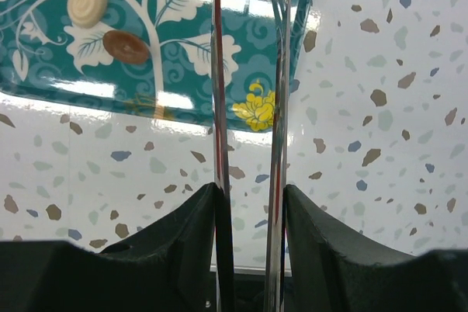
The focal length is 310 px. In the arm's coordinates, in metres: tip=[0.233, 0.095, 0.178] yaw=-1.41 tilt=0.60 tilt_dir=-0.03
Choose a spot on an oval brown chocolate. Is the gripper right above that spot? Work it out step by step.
Oval brown chocolate: at (123, 46)
Where the gripper would land: (230, 128)
Gap right in the image ≈ -0.088 m
Gap up in the image ≈ 0.074 m
Image right, in the arm's axes = (cos(yaw), sin(yaw)) = (cos(-1.41), sin(-1.41)) = (0.160, -0.987)
Image up, in the arm's axes = (-sin(yaw), cos(yaw)) = (0.987, 0.160)
Move = gap right × image right + gap up × image up = -0.088 × (0.160, -0.987) + 0.074 × (0.987, 0.160) = (0.059, 0.099) m
Goal = tip + move = (0.233, 0.095) + (0.059, 0.099) = (0.292, 0.194) m
Length of the move = √(0.059² + 0.099²) = 0.115 m
Lined up (within 0.02 m)? 0.115 ≥ 0.02, so no
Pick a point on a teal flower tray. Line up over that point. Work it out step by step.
Teal flower tray: at (53, 60)
Where the gripper would land: (230, 128)
Gap right in the image ≈ -0.155 m
Gap up in the image ≈ 0.063 m
Image right, in the arm's axes = (cos(yaw), sin(yaw)) = (cos(-1.41), sin(-1.41)) = (0.160, -0.987)
Image up, in the arm's axes = (-sin(yaw), cos(yaw)) = (0.987, 0.160)
Move = gap right × image right + gap up × image up = -0.155 × (0.160, -0.987) + 0.063 × (0.987, 0.160) = (0.037, 0.163) m
Goal = tip + move = (0.233, 0.095) + (0.037, 0.163) = (0.270, 0.258) m
Length of the move = √(0.037² + 0.163²) = 0.167 m
Lined up before moving (within 0.02 m)? 0.167 ≥ 0.02, so no
